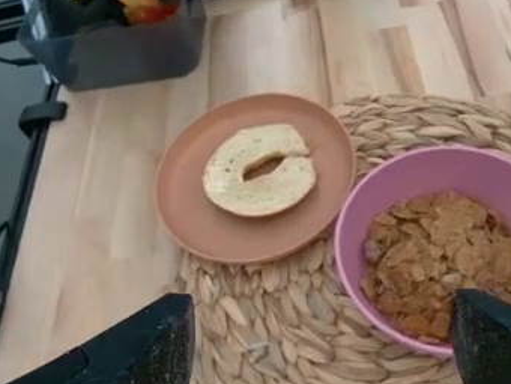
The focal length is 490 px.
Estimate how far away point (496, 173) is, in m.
0.349
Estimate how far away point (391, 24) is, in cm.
55.3
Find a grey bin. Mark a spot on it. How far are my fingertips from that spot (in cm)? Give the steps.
Where the fingertips would meet: pixel (328, 300), depth ≈ 10.9 cm
Grey bin: pixel (113, 54), depth ≈ 55.1 cm
Ahead = object depth − fingertip depth = 55.1 − 10.9 = 44.2 cm
Right of the fingertips ≈ -20.2 cm
Down from the fingertips ≈ -20.3 cm
Distance = √(ahead² + right² + down²) = √(44.2² + (-20.2)² + (-20.3)²) = 52.7 cm
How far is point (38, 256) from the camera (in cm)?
48.0
